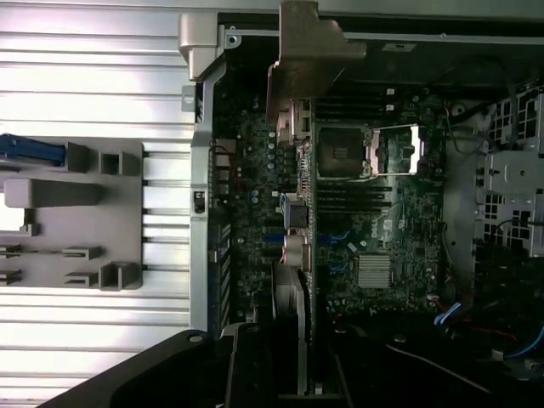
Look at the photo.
Operator: Now determine: the surface at column 529, row 305 or the silver bracket located at column 310, row 51, which is farther from the camera?
A: the silver bracket located at column 310, row 51 B: the surface at column 529, row 305
Robot: B
Operator: Depth to the surface at column 19, row 129, please.
A: 77.7 centimetres B: 217.4 centimetres C: 46.5 centimetres D: 130.0 centimetres
Robot: C
Operator: distance camera the surface at column 190, row 354
A: 9.3 centimetres B: 17.9 centimetres
Robot: A
Operator: Estimate how far the surface at column 19, row 129 lies from the surface at column 399, row 139 in the physical scene.
A: 52.5 centimetres B: 31.4 centimetres C: 18.8 centimetres
Robot: A
Operator: Where along the depth axis is the surface at column 169, row 317, counting from the camera?
A: 24.6 centimetres B: 47.4 centimetres C: 12.8 centimetres
Robot: B
Operator: Can you measure the surface at column 169, row 317 to the silver bracket located at column 310, row 51?
A: 159.7 centimetres B: 299.3 centimetres C: 85.2 centimetres D: 45.4 centimetres
Robot: D
Operator: What's the depth to the surface at column 399, row 139?
A: 79.3 centimetres B: 44.3 centimetres
Robot: B
Operator: In this picture, how far from the camera is the surface at column 37, row 226?
A: 28.4 centimetres B: 46.2 centimetres
Robot: B
